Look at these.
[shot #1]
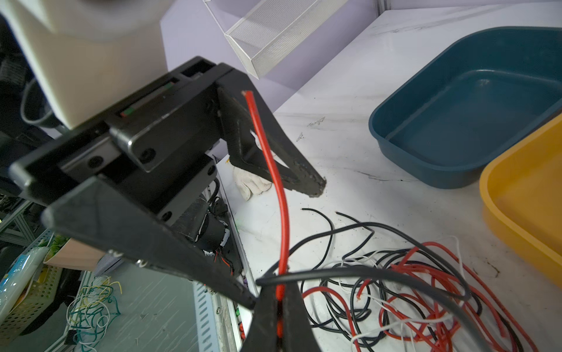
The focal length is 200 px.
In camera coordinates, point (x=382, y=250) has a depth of 275 millimetres.
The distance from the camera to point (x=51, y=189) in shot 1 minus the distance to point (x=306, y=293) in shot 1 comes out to -202 millimetres.
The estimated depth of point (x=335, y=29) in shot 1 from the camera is 618 millimetres.
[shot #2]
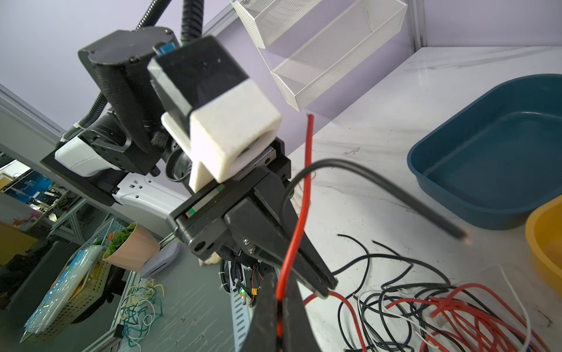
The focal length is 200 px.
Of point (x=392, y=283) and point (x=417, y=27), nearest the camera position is point (x=392, y=283).
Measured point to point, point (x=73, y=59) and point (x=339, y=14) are 675 millimetres apart.
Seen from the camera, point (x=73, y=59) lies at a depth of 452 millimetres.
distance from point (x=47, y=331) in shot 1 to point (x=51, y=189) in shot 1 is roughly 1035 millimetres
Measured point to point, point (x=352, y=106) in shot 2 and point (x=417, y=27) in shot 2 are 311 millimetres apart.
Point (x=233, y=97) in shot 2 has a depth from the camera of 73 millimetres.
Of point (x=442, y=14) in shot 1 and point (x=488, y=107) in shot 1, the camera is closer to point (x=488, y=107) in shot 1.
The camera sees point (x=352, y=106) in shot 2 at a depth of 651 millimetres.
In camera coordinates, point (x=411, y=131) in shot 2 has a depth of 459 millimetres.
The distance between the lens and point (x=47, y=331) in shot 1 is 666 millimetres.
